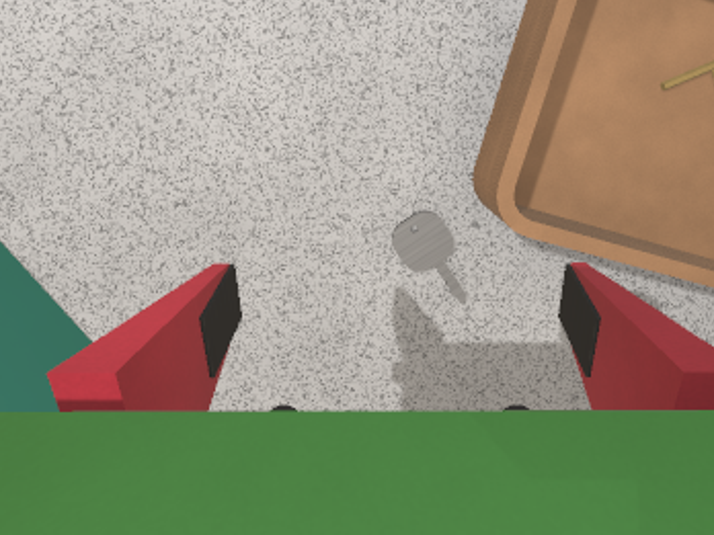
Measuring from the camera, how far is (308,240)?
0.260 m

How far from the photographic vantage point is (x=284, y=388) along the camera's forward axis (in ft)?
0.938

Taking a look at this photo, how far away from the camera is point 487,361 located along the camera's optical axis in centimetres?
28.2

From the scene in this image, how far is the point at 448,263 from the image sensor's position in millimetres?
264

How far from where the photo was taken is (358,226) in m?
0.258

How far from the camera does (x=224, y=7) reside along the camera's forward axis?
224mm

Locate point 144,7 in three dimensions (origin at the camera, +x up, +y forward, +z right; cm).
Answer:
(11.6, 22.5, -9.4)

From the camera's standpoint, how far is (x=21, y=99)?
238 mm

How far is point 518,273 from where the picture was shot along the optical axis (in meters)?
0.266

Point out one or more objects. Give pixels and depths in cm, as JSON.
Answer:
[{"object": "tray", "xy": [665, 158], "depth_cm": 24.4}]
